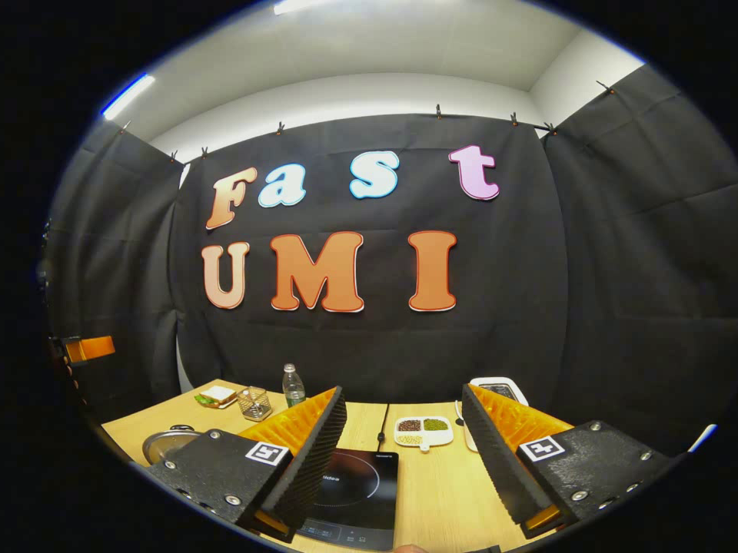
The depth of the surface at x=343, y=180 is 88 cm.
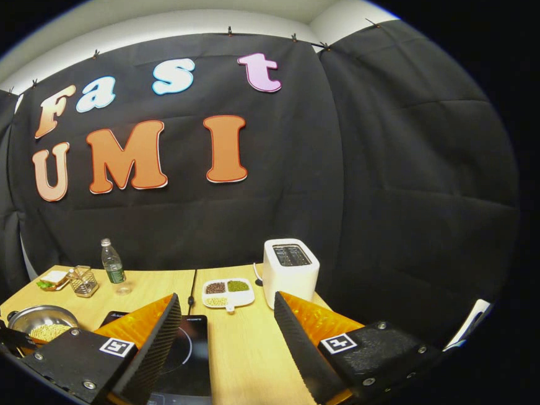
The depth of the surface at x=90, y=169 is 54 cm.
